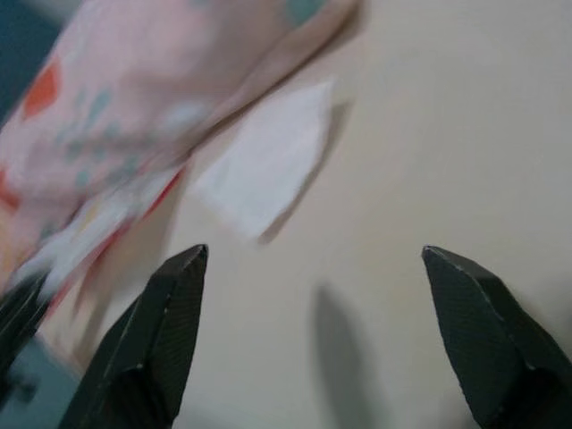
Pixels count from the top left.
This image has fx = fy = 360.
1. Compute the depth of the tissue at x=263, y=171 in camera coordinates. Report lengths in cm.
23.4cm
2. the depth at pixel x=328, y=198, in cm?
18.8cm
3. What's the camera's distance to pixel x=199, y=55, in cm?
26.3cm
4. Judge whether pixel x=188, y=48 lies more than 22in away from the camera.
No
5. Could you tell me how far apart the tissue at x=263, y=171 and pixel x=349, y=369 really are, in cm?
13.6cm
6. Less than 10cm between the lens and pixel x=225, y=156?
No
